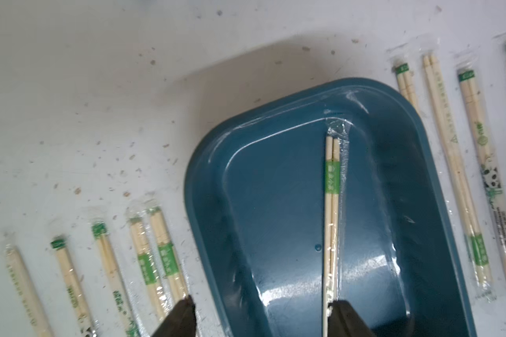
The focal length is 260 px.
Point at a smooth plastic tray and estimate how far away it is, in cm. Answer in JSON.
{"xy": [254, 176], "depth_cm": 23.3}
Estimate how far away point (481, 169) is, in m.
0.232
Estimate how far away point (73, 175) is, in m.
0.239
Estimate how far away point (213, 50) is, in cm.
22.8
